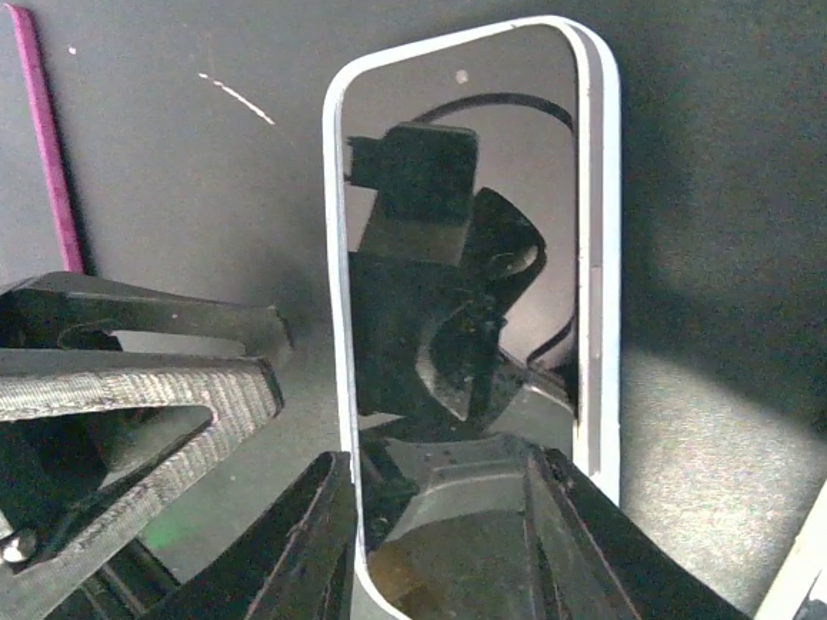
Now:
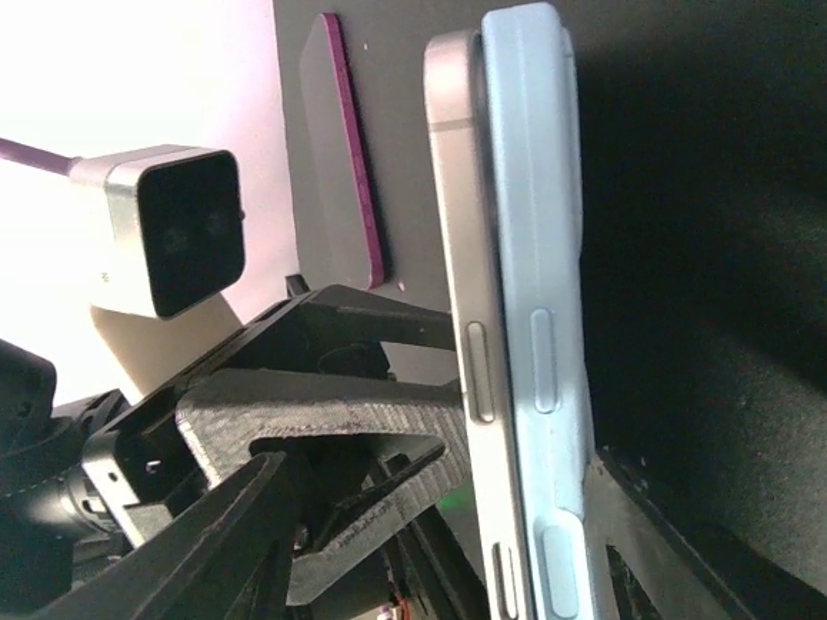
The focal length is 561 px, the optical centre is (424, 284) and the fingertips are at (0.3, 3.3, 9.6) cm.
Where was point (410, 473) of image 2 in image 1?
[171, 451]
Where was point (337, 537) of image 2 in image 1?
[78, 537]
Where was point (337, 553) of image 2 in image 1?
[78, 556]
